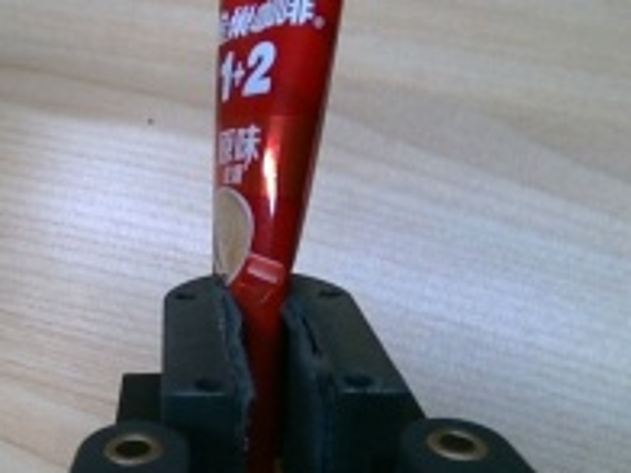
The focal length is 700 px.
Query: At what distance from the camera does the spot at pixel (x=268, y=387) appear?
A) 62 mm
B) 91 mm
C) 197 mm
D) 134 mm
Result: B) 91 mm
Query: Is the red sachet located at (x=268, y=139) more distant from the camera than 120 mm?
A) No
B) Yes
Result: A) No
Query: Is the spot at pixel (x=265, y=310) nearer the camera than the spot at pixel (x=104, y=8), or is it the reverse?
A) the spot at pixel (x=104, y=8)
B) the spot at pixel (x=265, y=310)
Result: B) the spot at pixel (x=265, y=310)
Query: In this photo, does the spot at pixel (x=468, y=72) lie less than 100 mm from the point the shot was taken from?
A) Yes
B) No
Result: B) No
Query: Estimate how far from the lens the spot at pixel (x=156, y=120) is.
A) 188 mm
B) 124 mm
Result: A) 188 mm
